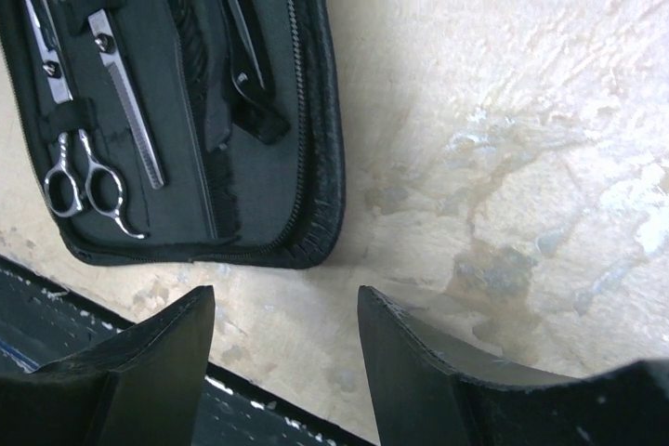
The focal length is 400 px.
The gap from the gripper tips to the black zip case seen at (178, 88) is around 10.1 centimeters.
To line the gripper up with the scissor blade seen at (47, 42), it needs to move 12.4 centimeters to the left.
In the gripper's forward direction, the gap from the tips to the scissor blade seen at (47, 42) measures 13.1 centimeters.
